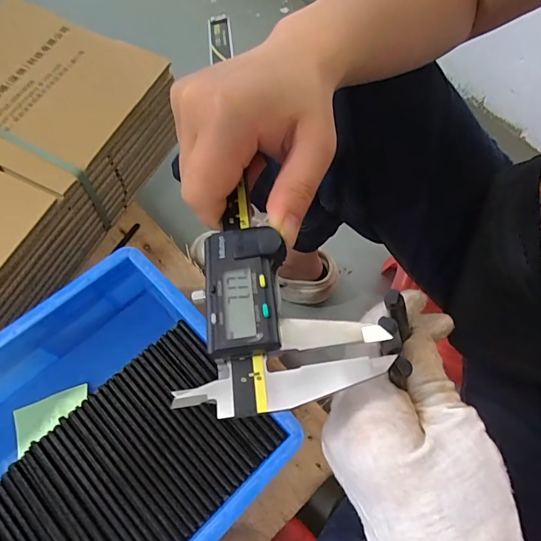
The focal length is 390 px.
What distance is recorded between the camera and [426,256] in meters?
0.414

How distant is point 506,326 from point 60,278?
0.538 meters

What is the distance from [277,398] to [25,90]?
1.918 ft

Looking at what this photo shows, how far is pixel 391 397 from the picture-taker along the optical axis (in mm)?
149

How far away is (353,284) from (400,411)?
0.594m

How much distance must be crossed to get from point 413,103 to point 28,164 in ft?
1.442

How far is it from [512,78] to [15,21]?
80.1 cm

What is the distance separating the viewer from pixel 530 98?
73.3cm

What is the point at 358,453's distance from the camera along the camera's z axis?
0.475 ft

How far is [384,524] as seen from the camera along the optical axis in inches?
5.84

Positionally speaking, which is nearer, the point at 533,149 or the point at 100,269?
the point at 100,269

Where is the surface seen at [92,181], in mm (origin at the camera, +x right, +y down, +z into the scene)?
(-229, -112, 515)

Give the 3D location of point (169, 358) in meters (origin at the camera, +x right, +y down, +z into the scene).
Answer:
(-0.114, 0.101, 0.435)

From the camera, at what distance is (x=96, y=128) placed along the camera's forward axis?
61.3cm

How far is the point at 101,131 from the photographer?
2.031 ft

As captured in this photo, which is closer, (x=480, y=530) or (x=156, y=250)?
(x=480, y=530)

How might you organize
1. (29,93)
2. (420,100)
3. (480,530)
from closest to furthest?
(480,530) → (420,100) → (29,93)

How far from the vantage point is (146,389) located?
41.6 centimetres

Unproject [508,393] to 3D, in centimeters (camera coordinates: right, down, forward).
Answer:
(21.9, 11.4, 35.1)

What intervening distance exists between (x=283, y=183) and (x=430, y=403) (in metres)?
0.113

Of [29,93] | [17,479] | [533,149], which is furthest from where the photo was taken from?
[533,149]

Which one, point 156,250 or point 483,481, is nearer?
point 483,481

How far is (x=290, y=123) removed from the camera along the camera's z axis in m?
0.182
